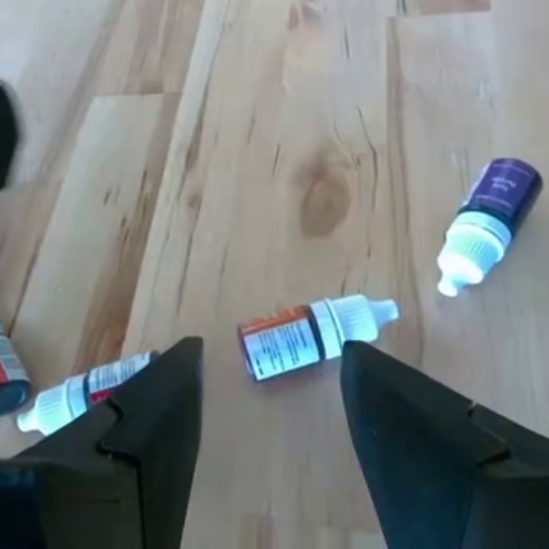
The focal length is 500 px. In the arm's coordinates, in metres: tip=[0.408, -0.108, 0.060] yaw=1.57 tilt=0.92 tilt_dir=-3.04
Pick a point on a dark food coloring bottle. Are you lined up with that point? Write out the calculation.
Dark food coloring bottle: at (505, 191)
Going straight down, the gripper lands at: (292, 425)
Error right in the image ~ 0.071 m
Error up in the image ~ 0.063 m
Image right, in the arm's axes = (cos(yaw), sin(yaw)) = (cos(1.57), sin(1.57)) = (0.001, 1.000)
Image up, in the arm's axes = (-sin(yaw), cos(yaw)) = (-1.000, 0.001)
Move = error right * image right + error up * image up = 0.071 * (0.001, 1.000) + 0.063 * (-1.000, 0.001) = (-0.063, 0.071) m
Goal = tip + move = (0.408, -0.108) + (-0.063, 0.071) = (0.345, -0.037) m
Distance to move = sqrt((-0.063)**2 + 0.071**2) = 0.095 m
Lined up (within 0.02 m)? 0.095 >= 0.02, so no
